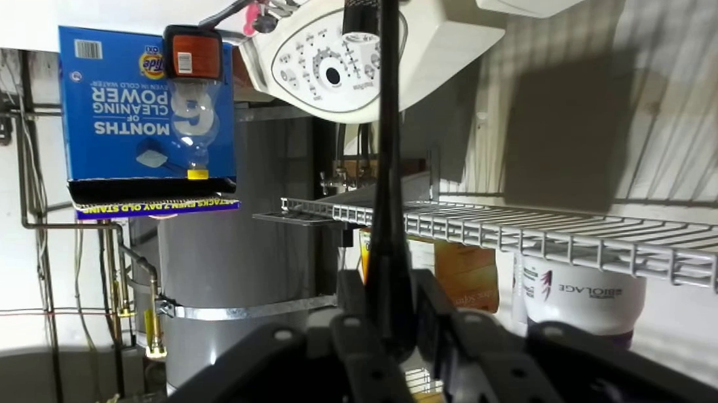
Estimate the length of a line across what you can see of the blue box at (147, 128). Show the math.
Physical span ≈ 27.3 cm
Opposite edges: (147, 35), (147, 202)
Span in the image = 202 − 35 = 167 px
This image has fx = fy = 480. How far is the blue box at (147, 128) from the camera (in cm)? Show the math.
Depth = focal length × physical span / span in the image = 480 × 27.3 / 167 = 78.5 cm
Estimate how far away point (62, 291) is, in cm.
184.9
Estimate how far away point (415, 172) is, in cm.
96.2
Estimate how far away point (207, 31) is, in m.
0.766
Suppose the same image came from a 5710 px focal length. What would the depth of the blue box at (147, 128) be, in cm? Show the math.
Depth = focal length × physical span / span in the image = 5710 × 27.3 / 167 = 933.4 cm
